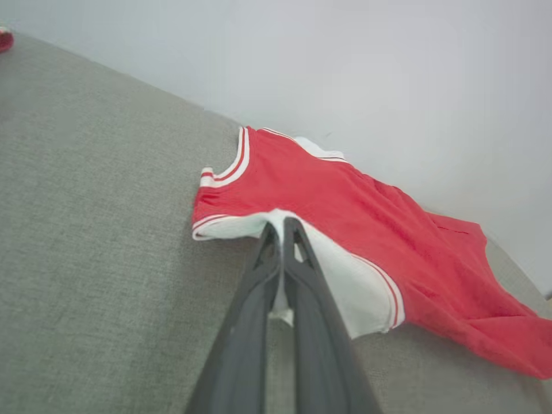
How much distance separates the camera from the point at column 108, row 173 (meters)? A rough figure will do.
About 0.21 meters.
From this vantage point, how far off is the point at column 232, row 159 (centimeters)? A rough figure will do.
The camera is 31 centimeters from the point at column 232, row 159.
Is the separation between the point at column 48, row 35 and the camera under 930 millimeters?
yes
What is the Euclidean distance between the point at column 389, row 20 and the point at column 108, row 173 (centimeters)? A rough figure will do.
Best guess: 53 centimeters.
